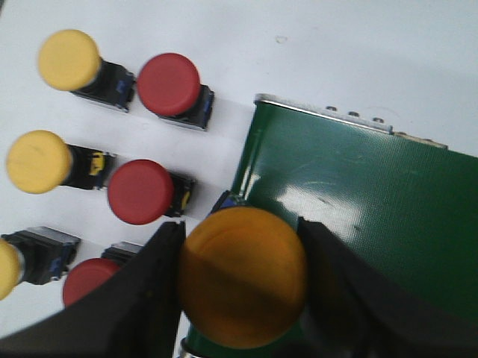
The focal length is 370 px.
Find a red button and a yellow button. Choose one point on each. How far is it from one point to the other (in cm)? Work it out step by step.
Red button: at (168, 85), depth ≈ 21.6 cm
Yellow button: at (69, 57), depth ≈ 22.1 cm
Gap across the image ≈ 6.3 cm
Depth gap = 22.1 − 21.6 = 0.5 cm
Total distance = √(gap across the image² + depth gap²) = √(6.3² + 0.5²) = 6.3 cm
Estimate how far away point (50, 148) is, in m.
0.217
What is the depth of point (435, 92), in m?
0.282
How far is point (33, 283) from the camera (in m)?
0.247
